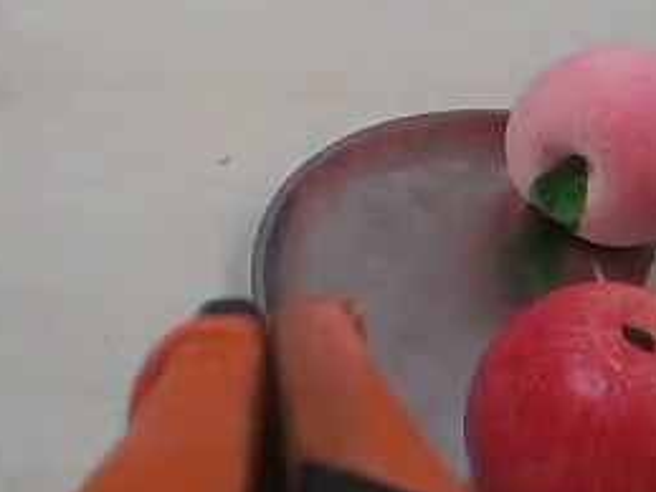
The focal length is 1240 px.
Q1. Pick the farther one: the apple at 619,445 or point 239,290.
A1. point 239,290

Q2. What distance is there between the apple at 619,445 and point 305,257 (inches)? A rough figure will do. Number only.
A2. 6

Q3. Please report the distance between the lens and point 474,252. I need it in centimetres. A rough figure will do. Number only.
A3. 48

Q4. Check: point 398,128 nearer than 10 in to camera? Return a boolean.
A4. false

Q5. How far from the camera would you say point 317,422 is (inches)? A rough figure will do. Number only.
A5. 4

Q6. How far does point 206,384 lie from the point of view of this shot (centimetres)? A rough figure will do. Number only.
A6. 10

